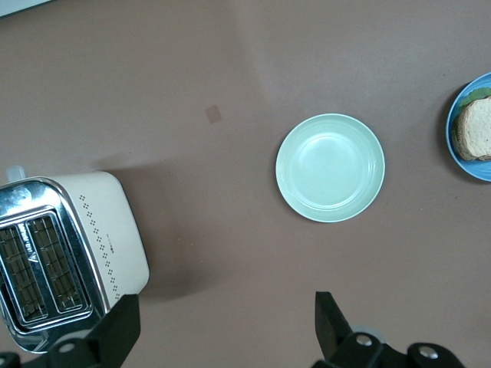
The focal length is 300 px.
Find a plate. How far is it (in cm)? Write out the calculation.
Location: (330, 160)
Edges: (276, 167), (384, 167)
Size in the image = 384 - 276 = 108 px
Actual size: about 19.8 cm
Depth = focal length * actual size / size in the image = 300 * 19.8 / 108 = 55.0 cm
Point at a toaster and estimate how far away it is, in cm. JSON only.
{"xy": [72, 253], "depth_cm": 40.7}
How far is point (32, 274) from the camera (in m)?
0.419
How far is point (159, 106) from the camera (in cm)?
56.2
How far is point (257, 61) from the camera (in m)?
0.549
